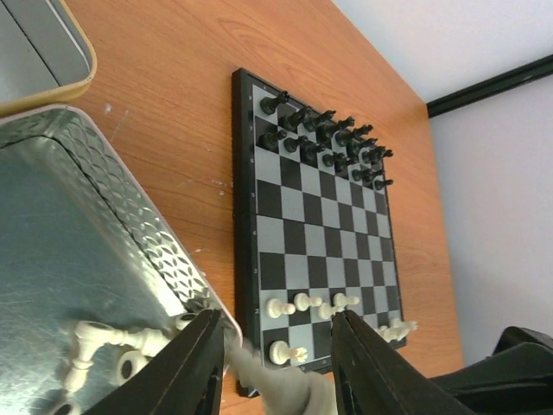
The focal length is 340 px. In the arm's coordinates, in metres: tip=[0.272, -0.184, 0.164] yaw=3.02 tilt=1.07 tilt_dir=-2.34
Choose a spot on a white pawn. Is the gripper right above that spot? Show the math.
White pawn: pixel (277, 307)
Going straight down, the gripper lands at: (96, 329)
Offset right in the picture ≈ 0.136 m
Offset up in the picture ≈ 0.018 m
Picture right, in the arm's axes = (cos(yaw), sin(yaw)) = (cos(3.02), sin(3.02)) = (-0.993, 0.121)
Picture up, in the arm's axes = (-sin(yaw), cos(yaw)) = (-0.121, -0.993)
Move = offset right × picture right + offset up × picture up = 0.136 × (-0.993, 0.121) + 0.018 × (-0.121, -0.993) = (-0.137, -0.001) m
Target = tip + move = (0.272, -0.184) + (-0.137, -0.001) = (0.135, -0.185) m
Distance to move = √((-0.137)² + (-0.001)²) = 0.137 m
Lined up (within 0.02 m)? 0.137 ≥ 0.02, so no
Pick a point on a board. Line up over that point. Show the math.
Board: pixel (314, 235)
Going straight down, the gripper lands at: (96, 329)
Offset right in the picture ≈ 0.196 m
Offset up in the picture ≈ 0.091 m
Picture right, in the arm's axes = (cos(yaw), sin(yaw)) = (cos(3.02), sin(3.02)) = (-0.993, 0.121)
Picture up, in the arm's axes = (-sin(yaw), cos(yaw)) = (-0.121, -0.993)
Move = offset right × picture right + offset up × picture up = 0.196 × (-0.993, 0.121) + 0.091 × (-0.121, -0.993) = (-0.206, -0.067) m
Target = tip + move = (0.272, -0.184) + (-0.206, -0.067) = (0.066, -0.251) m
Distance to move = √((-0.206)² + (-0.067)²) = 0.217 m
Lined up before the move (within 0.02 m)? 0.217 ≥ 0.02, so no
